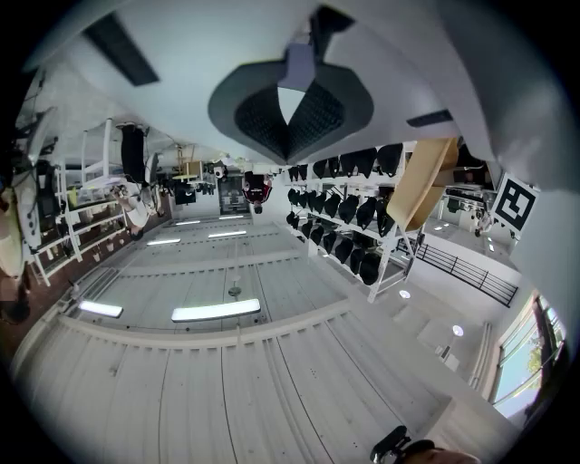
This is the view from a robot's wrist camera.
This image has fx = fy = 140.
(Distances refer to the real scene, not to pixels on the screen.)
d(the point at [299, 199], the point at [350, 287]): 1.59m
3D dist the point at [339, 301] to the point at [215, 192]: 5.52m
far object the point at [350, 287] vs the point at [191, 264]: The point at [191, 264]
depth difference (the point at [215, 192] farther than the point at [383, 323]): 3.74m
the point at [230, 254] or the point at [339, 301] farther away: The point at [230, 254]
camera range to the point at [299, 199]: 2.00m
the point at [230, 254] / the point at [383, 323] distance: 3.68m
